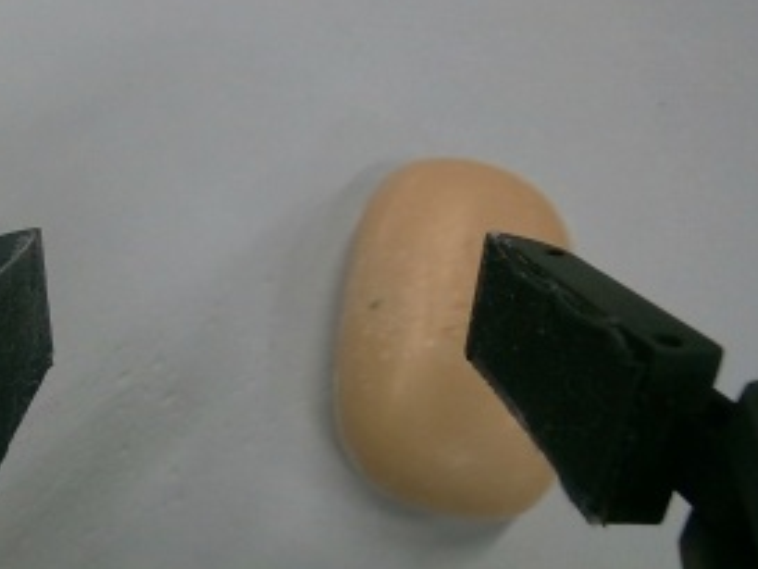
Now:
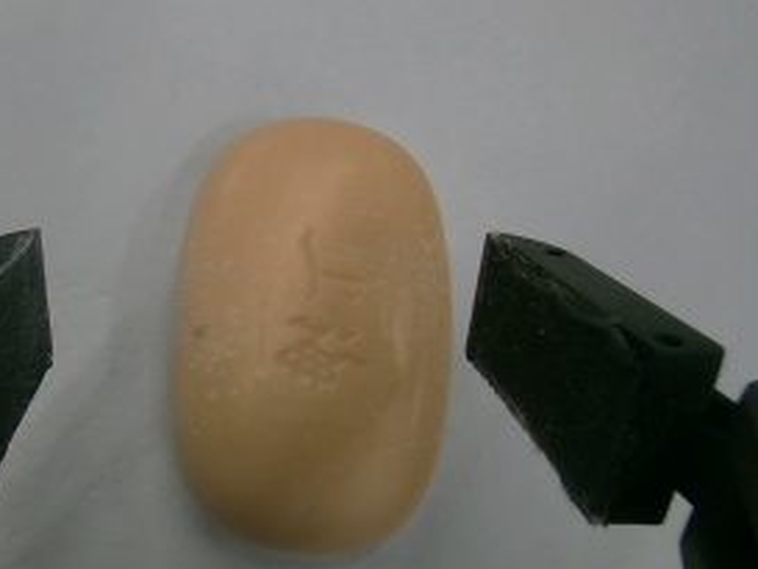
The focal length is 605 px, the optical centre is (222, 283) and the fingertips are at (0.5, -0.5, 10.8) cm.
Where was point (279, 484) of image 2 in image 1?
[438, 439]
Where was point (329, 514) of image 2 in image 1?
[480, 474]
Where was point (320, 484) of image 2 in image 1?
[475, 443]
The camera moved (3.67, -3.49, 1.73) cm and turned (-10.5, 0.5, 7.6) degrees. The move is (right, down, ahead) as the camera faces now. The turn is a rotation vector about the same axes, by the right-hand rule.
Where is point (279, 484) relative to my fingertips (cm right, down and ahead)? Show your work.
Match in image 1: (438, 439)
Lens distortion: small
With the camera's turn undone = (438, 439) rotated by (10.5, -0.5, -7.6) degrees = (438, 296)
Shift in y = 296 - 484 = -188 px
Pixels from centre = 296 - 283 = 13 px
Depth = (focal length × move down - pixels from centre × move ahead) / shift = (605 × (-3.49) - 13 × 1.73) / (-188) = (-2111.45 - 22.49) / (-188) = -2133.94 / (-188) = 11.4 cm
Right of the camera = (x - centre x) × depth / focal length = (279 - 222) × 11.4 / 605 = 1.1 cm
Down from the camera = (y - centre y) × depth / focal length = (484 - 283) × 11.4 / 605 = 3.8 cm
Offset = (right, down, depth) - fingertips = (1.1, 3.8, 11.4) - (0.5, -0.5, 10.8) = (0.6, 4.3, 0.6) cm
Between the fingers? no
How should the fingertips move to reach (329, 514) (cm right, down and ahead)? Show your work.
Match in image 1: (480, 474)
Lens distortion: small
With the camera's turn undone = (480, 474) rotated by (10.5, -0.5, -7.6) degrees = (480, 324)
Shift in y = 324 - 514 = -190 px
Pixels from centre = 324 - 283 = 41 px
Depth = (focal length × move down - pixels from centre × move ahead) / shift = (605 × (-3.49) - 41 × 1.73) / (-190) = (-2111.45 - 70.93) / (-190) = -2182.38 / (-190) = 11.5 cm
Right of the camera = (x - centre x) × depth / focal length = (329 - 222) × 11.5 / 605 = 2.0 cm
Down from the camera = (y - centre y) × depth / focal length = (514 - 283) × 11.5 / 605 = 4.4 cm
Offset = (right, down, depth) - fingertips = (2.0, 4.4, 11.5) - (0.5, -0.5, 10.8) = (1.5, 4.9, 0.7) cm
Between the fingers? no
